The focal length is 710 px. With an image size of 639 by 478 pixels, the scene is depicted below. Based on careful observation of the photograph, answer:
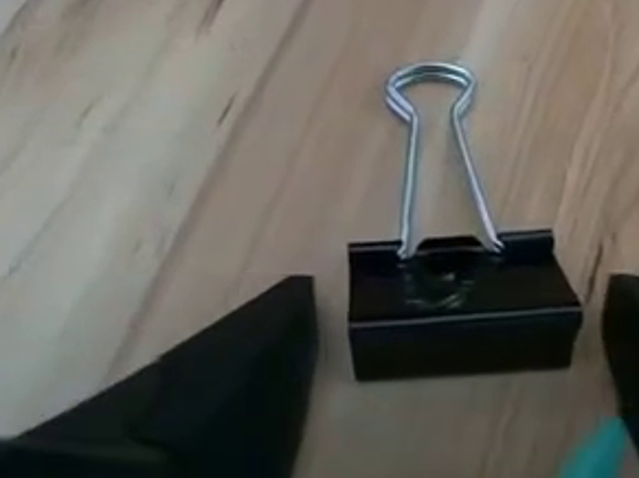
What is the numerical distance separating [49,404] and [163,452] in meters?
0.062

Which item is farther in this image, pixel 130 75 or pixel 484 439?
pixel 130 75

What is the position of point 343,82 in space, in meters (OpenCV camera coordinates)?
(0.005, -0.030, 0.134)

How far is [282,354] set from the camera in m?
0.088

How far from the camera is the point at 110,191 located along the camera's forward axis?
0.130 metres

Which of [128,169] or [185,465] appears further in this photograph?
[128,169]

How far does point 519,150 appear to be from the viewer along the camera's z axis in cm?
12.4

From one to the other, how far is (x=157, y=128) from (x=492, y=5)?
70 millimetres

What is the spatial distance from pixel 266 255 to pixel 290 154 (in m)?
0.020

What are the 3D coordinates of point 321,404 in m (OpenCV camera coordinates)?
(0.001, 0.025, 0.110)

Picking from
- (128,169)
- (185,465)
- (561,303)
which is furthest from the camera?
(128,169)

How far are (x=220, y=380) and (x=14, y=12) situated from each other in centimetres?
11.1

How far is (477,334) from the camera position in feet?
0.339

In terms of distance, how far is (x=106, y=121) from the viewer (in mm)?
136

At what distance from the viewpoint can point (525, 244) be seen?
4.35 inches

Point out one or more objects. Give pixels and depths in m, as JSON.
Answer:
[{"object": "black clip", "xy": [462, 305], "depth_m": 0.104}]

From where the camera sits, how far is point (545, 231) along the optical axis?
0.111 meters

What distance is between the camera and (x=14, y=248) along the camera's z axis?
127mm
